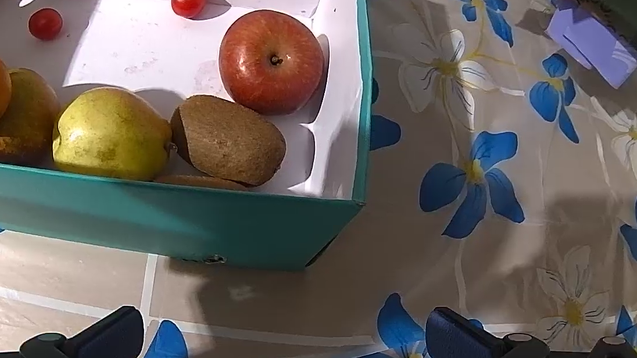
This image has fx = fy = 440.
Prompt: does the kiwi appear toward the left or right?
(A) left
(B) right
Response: A

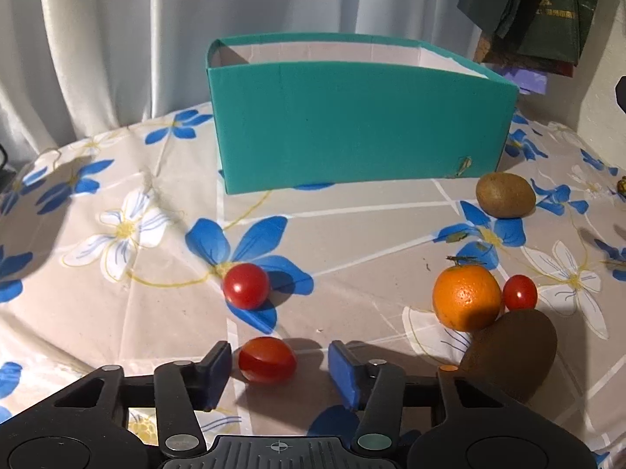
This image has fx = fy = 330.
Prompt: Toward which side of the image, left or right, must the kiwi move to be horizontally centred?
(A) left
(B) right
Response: A

